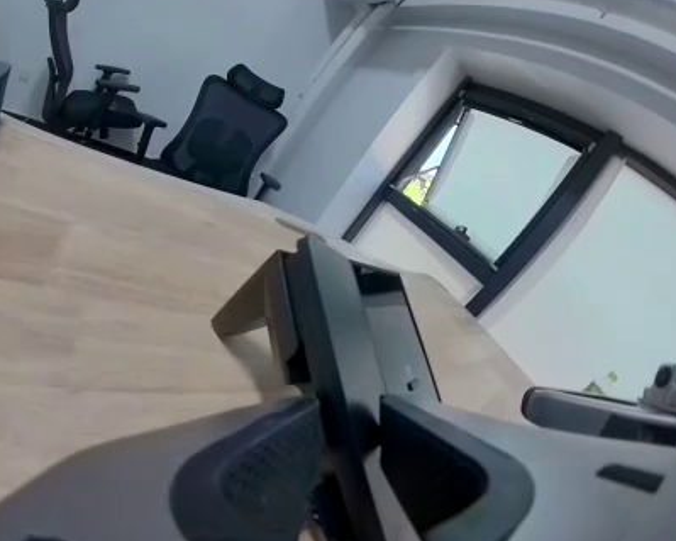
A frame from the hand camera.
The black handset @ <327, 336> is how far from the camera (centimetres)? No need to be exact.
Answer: About 10 cm from the camera.
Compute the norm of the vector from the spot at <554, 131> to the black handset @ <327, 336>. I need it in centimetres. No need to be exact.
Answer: About 147 cm.
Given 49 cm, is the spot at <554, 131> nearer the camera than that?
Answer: nope
